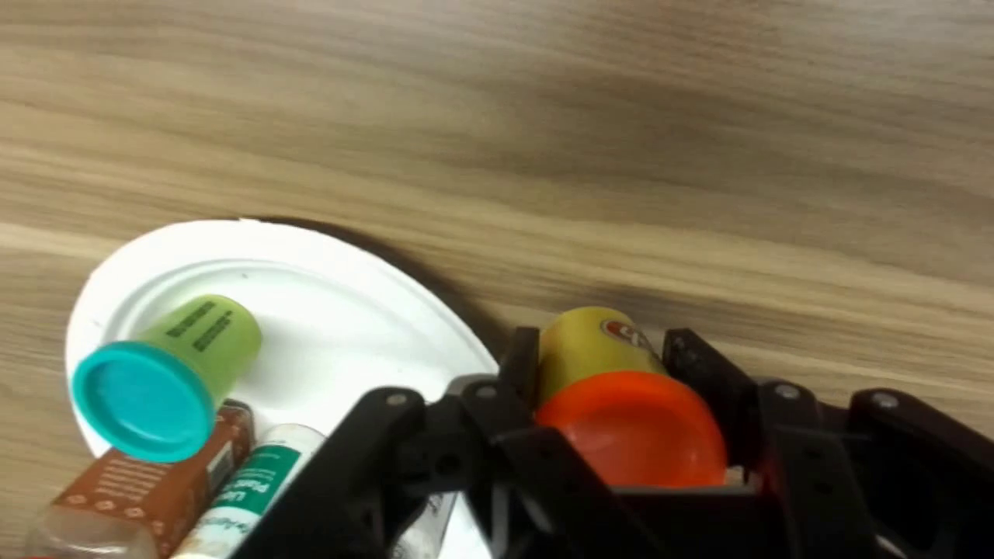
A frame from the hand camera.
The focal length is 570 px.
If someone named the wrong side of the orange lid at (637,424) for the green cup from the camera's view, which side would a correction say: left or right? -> left
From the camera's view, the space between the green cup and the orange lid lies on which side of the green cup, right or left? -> right
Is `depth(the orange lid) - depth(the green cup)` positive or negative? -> negative
